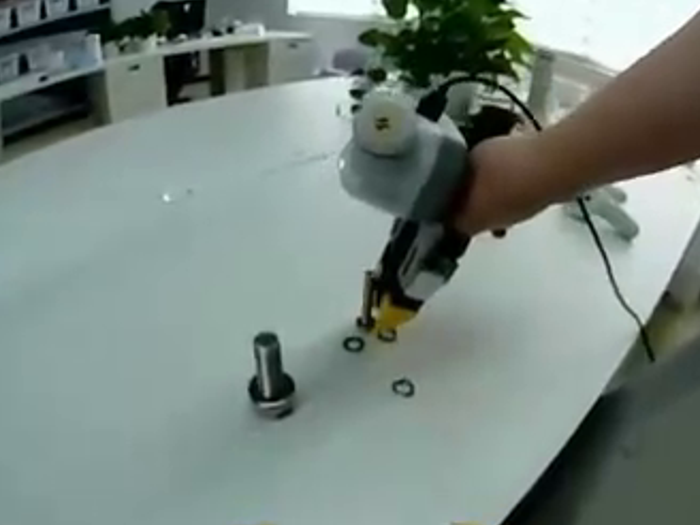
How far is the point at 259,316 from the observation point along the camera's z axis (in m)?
0.419

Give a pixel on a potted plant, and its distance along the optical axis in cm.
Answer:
(447, 37), 92.8 cm

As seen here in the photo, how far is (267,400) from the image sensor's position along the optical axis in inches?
12.40

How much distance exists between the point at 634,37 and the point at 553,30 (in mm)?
528

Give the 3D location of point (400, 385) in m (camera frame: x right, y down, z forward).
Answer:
(0.041, 0.099, 0.357)

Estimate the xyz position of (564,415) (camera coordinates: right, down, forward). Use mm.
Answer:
(181, 123, 333)

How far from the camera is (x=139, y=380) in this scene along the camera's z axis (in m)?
0.345

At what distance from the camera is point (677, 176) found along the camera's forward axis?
101.7 cm

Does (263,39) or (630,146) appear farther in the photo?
(263,39)

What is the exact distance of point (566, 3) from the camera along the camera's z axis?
225.3 cm

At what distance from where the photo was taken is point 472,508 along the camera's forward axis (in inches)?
10.39

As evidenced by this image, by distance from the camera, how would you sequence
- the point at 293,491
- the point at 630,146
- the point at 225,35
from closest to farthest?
the point at 630,146, the point at 293,491, the point at 225,35

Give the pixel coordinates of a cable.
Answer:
[607,272]

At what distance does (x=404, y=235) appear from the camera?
0.364 metres

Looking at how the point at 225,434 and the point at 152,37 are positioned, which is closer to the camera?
the point at 225,434

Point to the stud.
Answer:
(269, 372)

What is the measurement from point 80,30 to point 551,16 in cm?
481.4

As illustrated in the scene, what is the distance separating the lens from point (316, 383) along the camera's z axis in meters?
0.355

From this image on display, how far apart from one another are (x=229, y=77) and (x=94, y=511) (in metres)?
3.729

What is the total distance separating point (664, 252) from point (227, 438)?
2.240ft
